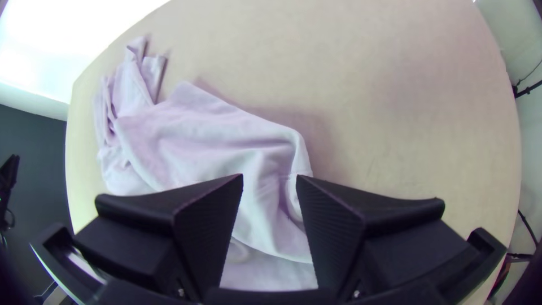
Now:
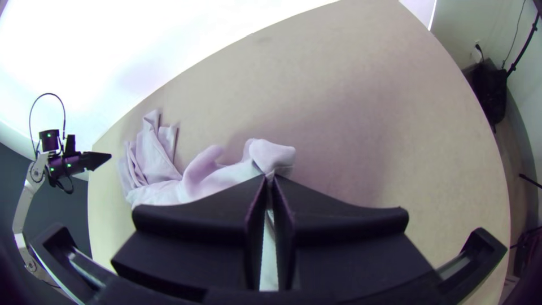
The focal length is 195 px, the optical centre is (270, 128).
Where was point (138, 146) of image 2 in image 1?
[116, 81]
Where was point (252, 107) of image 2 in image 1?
[274, 38]
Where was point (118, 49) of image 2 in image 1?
out of view
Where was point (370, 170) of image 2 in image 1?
[420, 152]
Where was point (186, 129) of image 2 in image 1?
[177, 60]
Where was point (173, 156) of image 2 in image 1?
[156, 94]
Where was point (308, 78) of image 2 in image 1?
[356, 18]
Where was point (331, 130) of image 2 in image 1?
[383, 90]
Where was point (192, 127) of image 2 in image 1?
[186, 58]
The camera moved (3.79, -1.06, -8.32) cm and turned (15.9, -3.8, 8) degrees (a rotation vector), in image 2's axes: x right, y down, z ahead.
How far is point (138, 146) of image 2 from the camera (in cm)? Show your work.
Match in image 1: (116, 81)
Lens distortion: too large to triangulate
Estimated depth: about 39.8 cm
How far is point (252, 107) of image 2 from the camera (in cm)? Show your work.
Match in image 1: (274, 38)
Lens distortion: too large to triangulate
Estimated depth: about 31.0 cm
